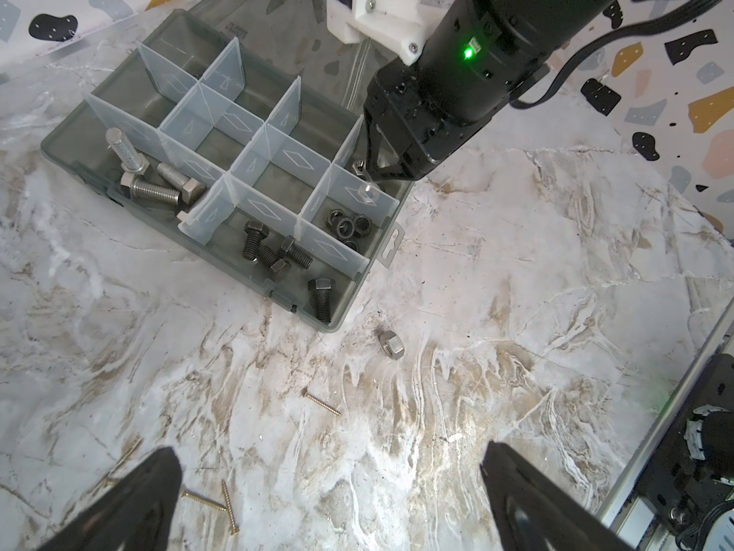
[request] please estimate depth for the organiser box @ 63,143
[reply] 254 millimetres
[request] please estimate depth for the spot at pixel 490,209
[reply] 393 millimetres
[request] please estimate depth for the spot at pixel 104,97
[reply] 274 millimetres
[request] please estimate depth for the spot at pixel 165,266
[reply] 285 millimetres
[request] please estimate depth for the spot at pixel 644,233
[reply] 437 millimetres
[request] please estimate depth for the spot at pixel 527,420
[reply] 329 millimetres
